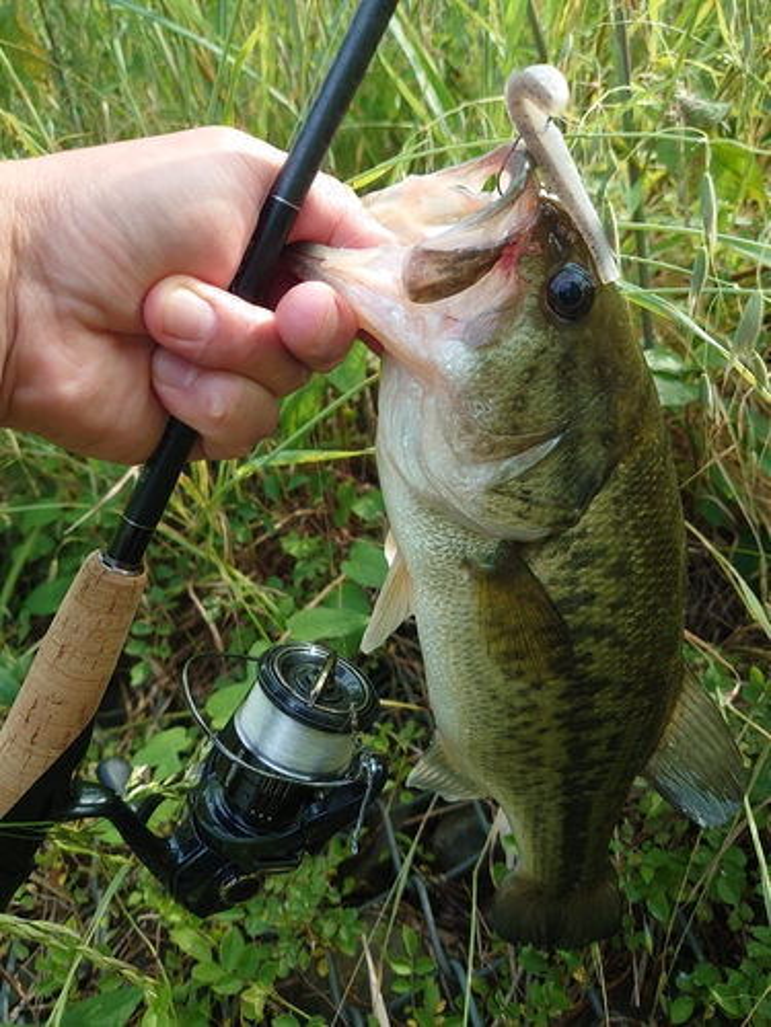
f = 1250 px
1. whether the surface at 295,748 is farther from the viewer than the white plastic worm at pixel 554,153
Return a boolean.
true
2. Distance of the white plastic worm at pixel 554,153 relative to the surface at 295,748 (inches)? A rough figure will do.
11 in
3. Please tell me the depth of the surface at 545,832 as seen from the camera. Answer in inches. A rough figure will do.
24 in
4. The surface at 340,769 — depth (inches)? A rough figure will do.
23 in
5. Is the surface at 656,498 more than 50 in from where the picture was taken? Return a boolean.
false
